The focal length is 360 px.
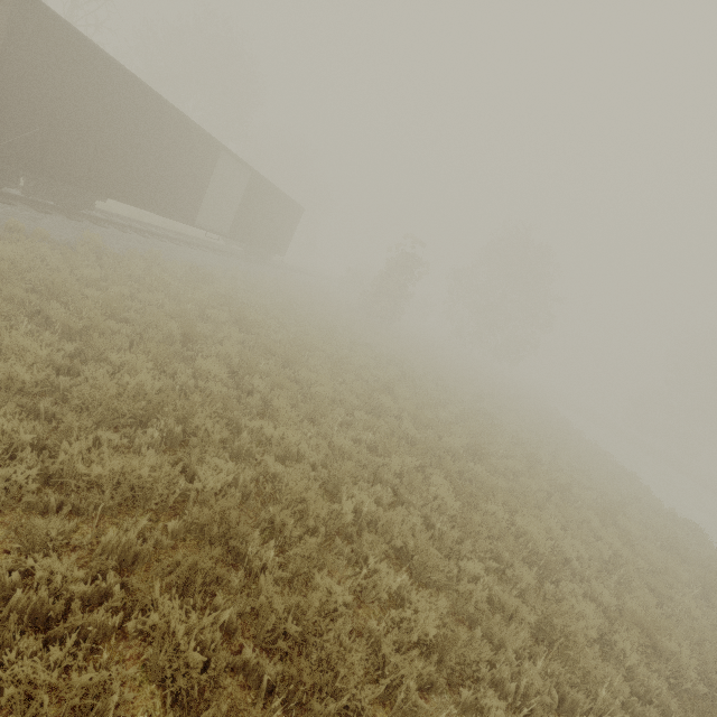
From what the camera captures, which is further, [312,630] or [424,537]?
[424,537]

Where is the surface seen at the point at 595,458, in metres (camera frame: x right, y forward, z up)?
(12.53, 18.95, -5.30)

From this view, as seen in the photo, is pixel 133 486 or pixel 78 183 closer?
pixel 133 486

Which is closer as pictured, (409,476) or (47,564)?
(47,564)

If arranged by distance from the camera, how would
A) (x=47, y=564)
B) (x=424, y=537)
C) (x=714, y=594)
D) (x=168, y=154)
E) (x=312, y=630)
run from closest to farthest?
(x=47, y=564)
(x=312, y=630)
(x=424, y=537)
(x=714, y=594)
(x=168, y=154)

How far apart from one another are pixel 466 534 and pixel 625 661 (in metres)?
2.53

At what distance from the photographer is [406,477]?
708 centimetres

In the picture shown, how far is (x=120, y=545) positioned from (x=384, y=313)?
25.0 meters

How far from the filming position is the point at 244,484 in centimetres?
494

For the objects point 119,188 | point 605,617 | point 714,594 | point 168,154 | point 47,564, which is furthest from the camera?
point 168,154

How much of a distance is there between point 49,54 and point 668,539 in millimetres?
21484

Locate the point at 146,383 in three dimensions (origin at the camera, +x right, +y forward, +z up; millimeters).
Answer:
(-3340, 5641, -397)

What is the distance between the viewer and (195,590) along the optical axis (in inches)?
133

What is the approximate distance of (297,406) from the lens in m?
8.09

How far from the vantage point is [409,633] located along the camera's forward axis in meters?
4.08

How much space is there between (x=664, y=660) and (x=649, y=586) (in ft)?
8.65

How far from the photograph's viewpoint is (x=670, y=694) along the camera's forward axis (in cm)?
506

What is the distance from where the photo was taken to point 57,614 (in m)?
2.74

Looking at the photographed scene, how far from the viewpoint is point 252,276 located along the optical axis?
69.0 ft

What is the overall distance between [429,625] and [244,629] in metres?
1.94

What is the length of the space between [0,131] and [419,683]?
1349cm

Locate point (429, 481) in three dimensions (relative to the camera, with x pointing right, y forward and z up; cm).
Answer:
(141, 711, -243)
